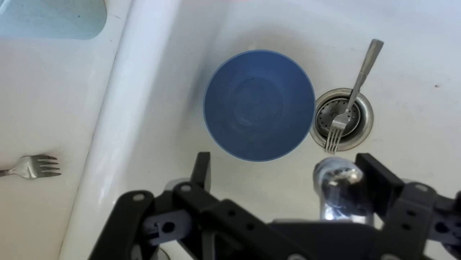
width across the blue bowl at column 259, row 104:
17.1 cm
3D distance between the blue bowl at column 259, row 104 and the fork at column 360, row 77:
17.8 cm
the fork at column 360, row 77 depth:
45.3 cm
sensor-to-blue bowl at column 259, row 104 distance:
46.5 cm
